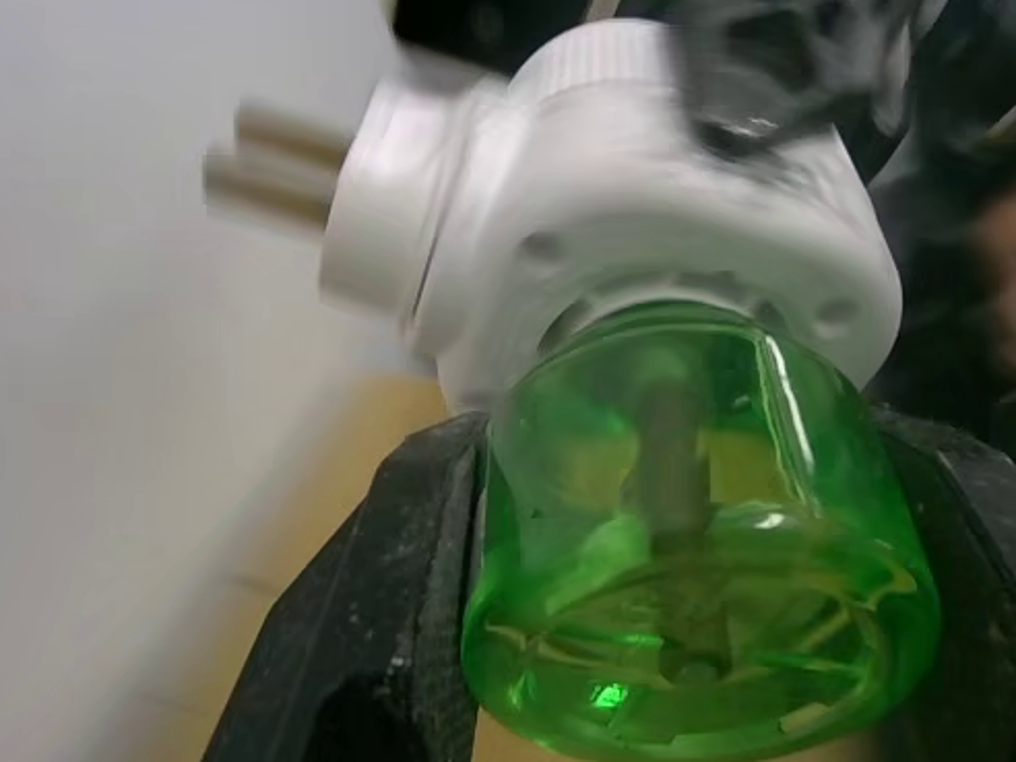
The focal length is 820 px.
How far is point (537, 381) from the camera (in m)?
0.08
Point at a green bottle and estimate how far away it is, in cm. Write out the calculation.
Position in the image: (707, 591)
Edge pixels: (487, 513), (927, 569)
Span in the image = sqrt((927 - 487)^2 + (569 - 513)^2) = 444 px
Physical span ≈ 3.8 cm
Distance from the camera = focal length * physical span / span in the image = 820 * 3.8 / 444 = 7.0 cm
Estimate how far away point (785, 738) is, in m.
0.08
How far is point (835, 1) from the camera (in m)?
0.11
